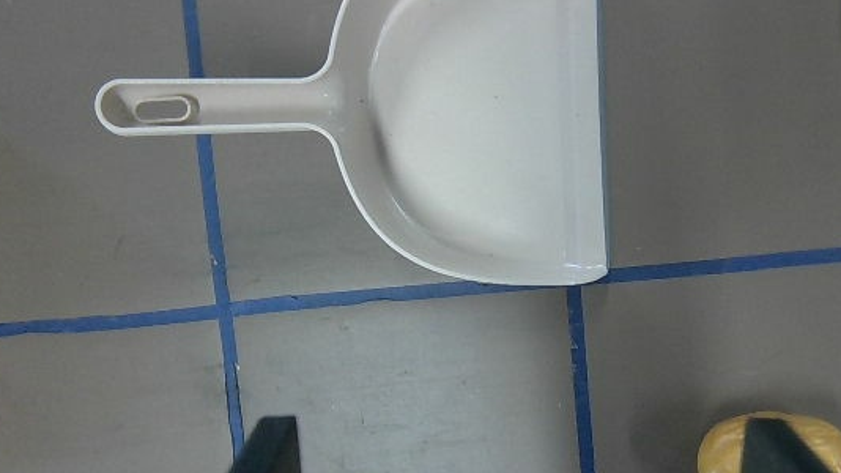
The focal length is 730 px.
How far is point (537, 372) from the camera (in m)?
0.496
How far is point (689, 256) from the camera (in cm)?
48.8
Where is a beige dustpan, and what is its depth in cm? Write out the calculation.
Position in the image: (473, 164)
Opposite edges: (96, 113), (598, 94)
Size in pixels = sqrt((598 - 96)^2 + (113 - 94)^2) = 502 px
Physical size: about 31.7 cm
Distance from the camera = focal length * physical size / size in pixels = 730 * 31.7 / 502 = 46.1 cm
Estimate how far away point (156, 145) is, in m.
0.512
